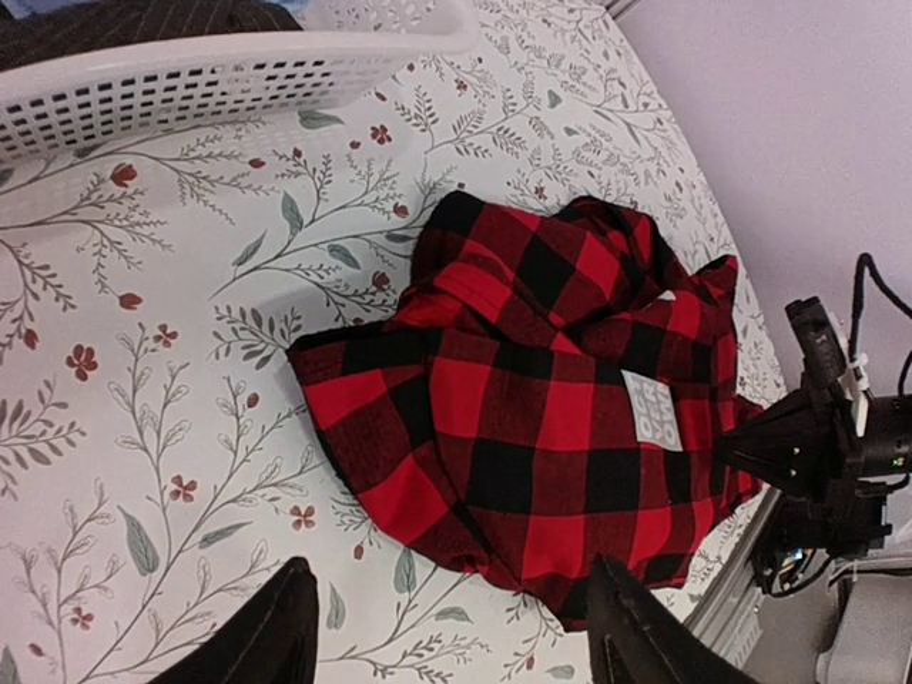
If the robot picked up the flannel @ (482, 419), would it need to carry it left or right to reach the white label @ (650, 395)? Right.
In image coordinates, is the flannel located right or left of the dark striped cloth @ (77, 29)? Right.
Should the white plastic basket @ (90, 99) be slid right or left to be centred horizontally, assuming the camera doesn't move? Right.
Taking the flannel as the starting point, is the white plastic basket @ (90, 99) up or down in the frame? Up.
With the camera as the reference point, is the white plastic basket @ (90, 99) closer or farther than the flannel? Closer.
